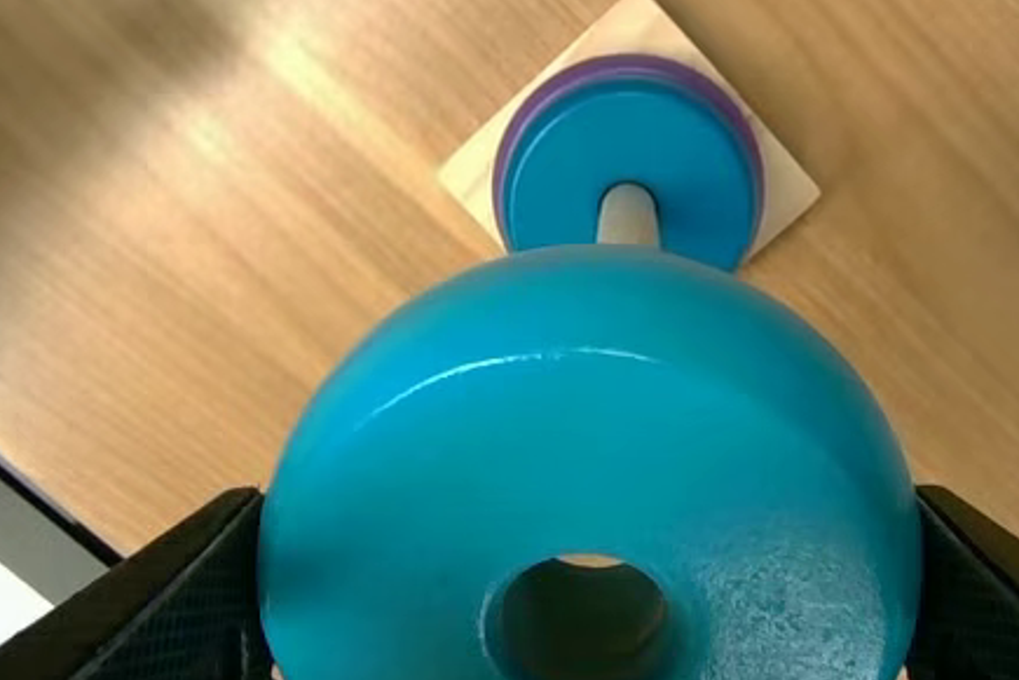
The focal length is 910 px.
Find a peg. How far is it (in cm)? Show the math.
Position in the image: (628, 216)
Endpoints: (600, 212), (656, 216)
Apparent span = √((656 - 600)² + (216 - 212)²) = 56 px
Actual span ≈ 1.4 cm
Depth = focal length · actual span / apparent span = 910 · 1.4 / 56 = 22.8 cm
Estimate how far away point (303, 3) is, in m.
0.285
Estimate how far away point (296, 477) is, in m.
0.080
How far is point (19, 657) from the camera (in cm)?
6.0
